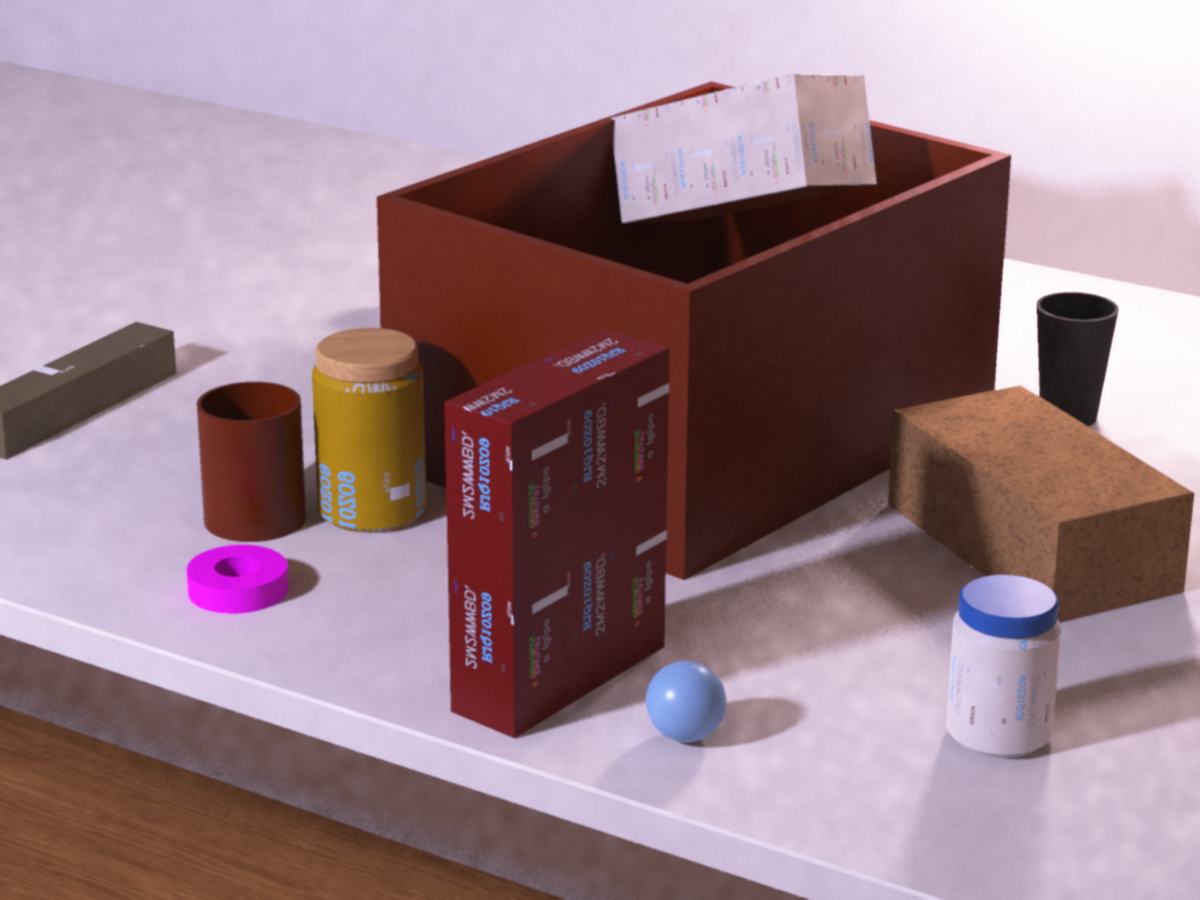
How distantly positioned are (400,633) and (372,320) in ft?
1.925

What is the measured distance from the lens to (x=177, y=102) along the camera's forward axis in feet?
9.817

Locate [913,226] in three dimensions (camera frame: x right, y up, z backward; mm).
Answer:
(236, 168, -2051)

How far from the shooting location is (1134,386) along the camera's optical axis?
2.275 m

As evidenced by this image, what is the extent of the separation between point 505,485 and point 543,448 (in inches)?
1.36

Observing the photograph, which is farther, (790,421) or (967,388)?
(967,388)

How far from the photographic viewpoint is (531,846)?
3.138 m

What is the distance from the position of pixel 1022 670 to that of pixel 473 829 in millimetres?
1571

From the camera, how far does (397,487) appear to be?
6.559 feet

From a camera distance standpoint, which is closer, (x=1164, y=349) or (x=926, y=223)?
(x=926, y=223)

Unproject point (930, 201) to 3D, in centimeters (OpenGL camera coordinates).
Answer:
(24.9, 18.8, -206.0)

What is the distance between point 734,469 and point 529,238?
0.221 meters

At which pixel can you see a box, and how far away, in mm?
(83, 384), 2187 mm

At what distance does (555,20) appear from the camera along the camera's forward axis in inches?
107.11

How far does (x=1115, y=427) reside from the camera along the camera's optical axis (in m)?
2.197

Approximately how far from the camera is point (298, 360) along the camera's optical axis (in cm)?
231.7

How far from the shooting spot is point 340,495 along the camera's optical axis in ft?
6.561
